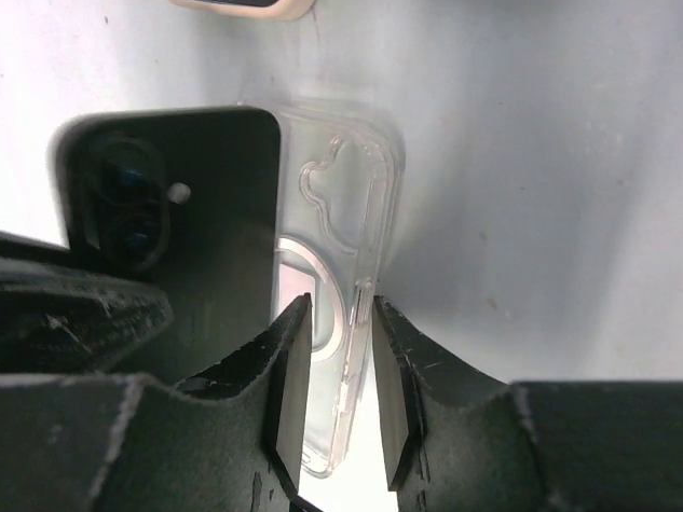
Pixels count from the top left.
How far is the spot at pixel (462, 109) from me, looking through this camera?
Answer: 0.114m.
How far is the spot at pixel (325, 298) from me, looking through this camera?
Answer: 0.164m.
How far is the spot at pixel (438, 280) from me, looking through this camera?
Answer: 0.132m.
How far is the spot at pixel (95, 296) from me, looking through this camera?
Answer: 0.110m.
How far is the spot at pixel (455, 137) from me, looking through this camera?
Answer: 0.117m.
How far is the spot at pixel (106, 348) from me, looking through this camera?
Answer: 0.117m.
